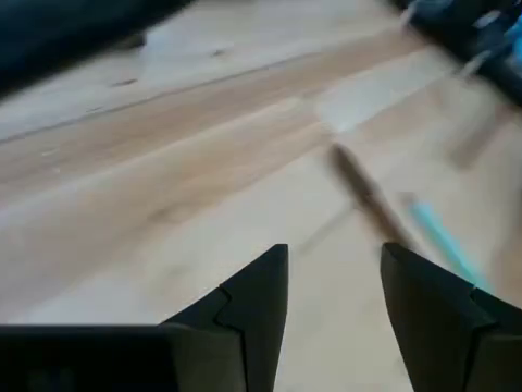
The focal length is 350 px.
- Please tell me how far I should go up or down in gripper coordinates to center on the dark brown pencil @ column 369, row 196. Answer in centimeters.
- Move the gripper 2 cm down.
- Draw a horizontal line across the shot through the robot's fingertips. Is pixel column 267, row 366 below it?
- Yes.
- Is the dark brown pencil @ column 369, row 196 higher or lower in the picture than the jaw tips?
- In the picture, the dark brown pencil @ column 369, row 196 appears higher than the jaw tips.
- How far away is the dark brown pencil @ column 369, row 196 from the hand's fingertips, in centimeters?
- Estimated at 13 cm.
